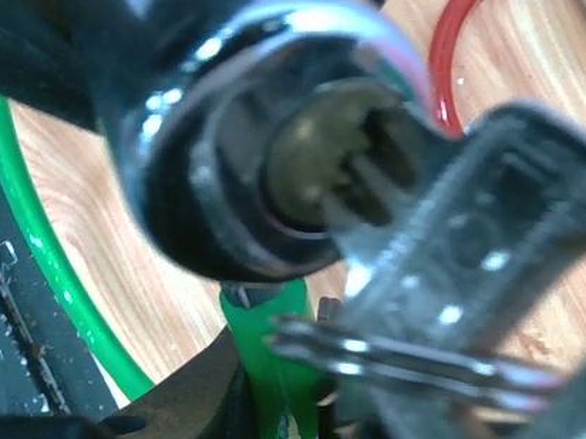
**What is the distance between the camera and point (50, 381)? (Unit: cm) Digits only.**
32.0

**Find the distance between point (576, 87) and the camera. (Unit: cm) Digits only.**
32.2

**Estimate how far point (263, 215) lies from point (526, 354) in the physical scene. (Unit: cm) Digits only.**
28.9

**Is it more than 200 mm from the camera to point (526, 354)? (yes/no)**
Yes

